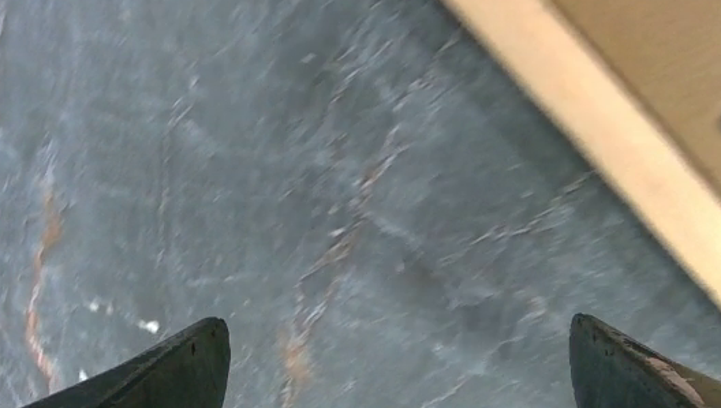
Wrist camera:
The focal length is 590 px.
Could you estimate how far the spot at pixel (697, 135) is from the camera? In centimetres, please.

About 13.0 centimetres

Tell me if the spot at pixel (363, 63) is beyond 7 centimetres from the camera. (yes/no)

Yes

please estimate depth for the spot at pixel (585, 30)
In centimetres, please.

About 13.0 centimetres

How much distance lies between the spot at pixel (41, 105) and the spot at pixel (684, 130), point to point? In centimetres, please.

About 19.1 centimetres

